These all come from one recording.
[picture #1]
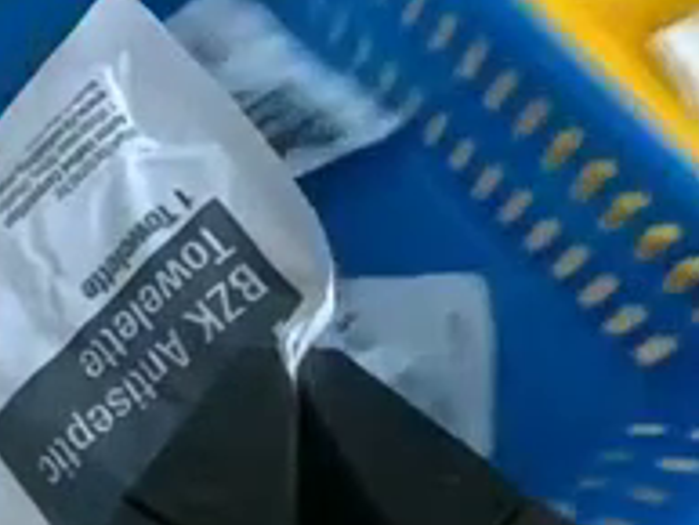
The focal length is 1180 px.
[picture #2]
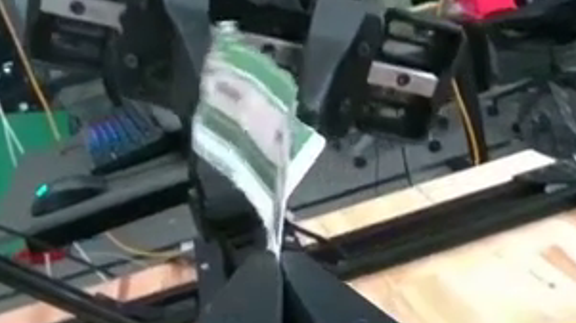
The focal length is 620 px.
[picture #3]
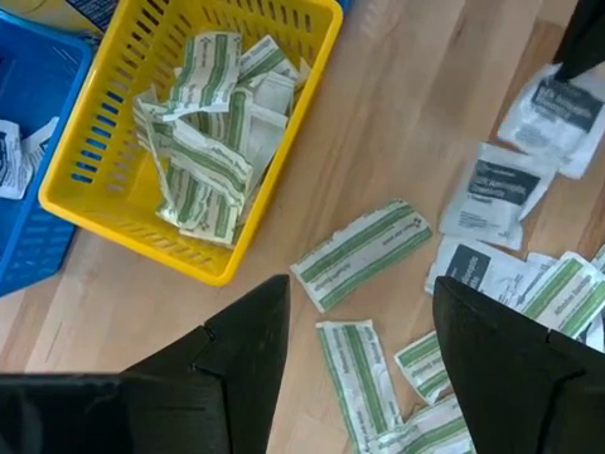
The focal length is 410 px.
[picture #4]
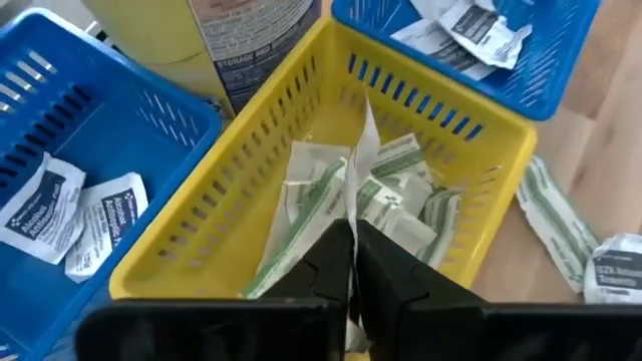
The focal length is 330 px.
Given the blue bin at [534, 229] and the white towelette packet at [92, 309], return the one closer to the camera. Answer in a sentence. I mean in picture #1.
Measured from the camera, the closer of the blue bin at [534, 229] and the white towelette packet at [92, 309] is the white towelette packet.

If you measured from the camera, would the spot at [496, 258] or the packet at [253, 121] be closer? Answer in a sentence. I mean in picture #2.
From the camera's viewpoint, the closer of the spot at [496, 258] and the packet at [253, 121] is the packet at [253, 121].

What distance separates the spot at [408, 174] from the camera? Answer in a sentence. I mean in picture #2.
Looking through the camera, the spot at [408, 174] is about 3.014 meters away.

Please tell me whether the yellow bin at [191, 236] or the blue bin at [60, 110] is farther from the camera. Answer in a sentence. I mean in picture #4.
Looking at the yellow bin at [191, 236] and the blue bin at [60, 110], the one further back is the blue bin.

